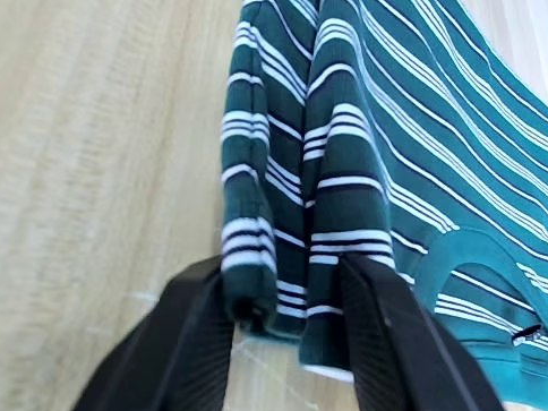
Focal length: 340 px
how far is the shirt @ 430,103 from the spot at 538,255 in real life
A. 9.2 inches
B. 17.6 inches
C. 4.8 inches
C

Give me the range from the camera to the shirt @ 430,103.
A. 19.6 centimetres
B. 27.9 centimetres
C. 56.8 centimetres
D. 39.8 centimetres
A

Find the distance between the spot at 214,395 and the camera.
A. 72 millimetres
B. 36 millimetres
A

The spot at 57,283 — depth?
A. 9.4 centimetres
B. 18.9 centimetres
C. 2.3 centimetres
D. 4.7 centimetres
A

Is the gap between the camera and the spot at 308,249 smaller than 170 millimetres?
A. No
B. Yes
B

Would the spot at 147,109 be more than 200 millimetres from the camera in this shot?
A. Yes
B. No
B

